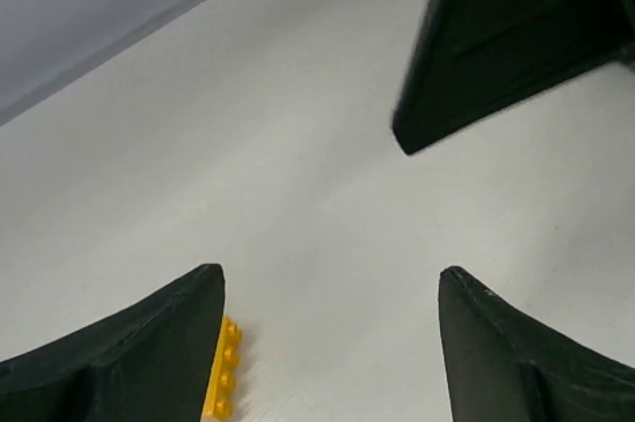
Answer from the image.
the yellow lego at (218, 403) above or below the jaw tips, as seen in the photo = below
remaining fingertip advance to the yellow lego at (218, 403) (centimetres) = 3
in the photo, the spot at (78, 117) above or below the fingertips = above
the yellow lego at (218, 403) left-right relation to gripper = left
